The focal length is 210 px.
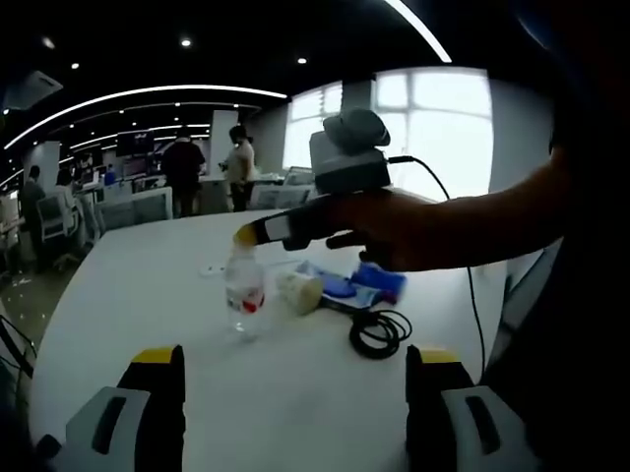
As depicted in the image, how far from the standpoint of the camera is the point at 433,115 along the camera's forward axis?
174.5cm

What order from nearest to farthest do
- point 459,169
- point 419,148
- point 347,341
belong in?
point 347,341, point 459,169, point 419,148

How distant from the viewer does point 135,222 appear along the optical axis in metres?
0.796

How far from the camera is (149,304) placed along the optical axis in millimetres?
352

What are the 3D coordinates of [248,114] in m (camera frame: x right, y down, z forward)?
(-1.701, -3.871, 4.981)

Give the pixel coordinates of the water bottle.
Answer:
[242, 294]

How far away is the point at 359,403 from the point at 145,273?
1.937ft

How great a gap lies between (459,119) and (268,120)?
15.111ft

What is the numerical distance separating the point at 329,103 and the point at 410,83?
1.668 metres

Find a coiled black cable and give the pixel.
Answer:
(377,332)

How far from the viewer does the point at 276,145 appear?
460.0cm

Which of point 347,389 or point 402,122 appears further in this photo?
point 402,122

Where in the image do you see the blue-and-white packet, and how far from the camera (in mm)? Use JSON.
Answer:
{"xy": [350, 286], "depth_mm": 473}

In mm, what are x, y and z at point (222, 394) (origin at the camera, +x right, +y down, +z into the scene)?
(-116, 201, 218)

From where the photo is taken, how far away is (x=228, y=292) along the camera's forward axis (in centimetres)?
27.9

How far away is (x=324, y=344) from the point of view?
1.071 ft

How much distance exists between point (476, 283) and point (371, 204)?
667 mm

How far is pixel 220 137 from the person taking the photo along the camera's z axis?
4711mm

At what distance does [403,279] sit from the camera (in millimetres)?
472

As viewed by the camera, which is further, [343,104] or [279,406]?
[343,104]
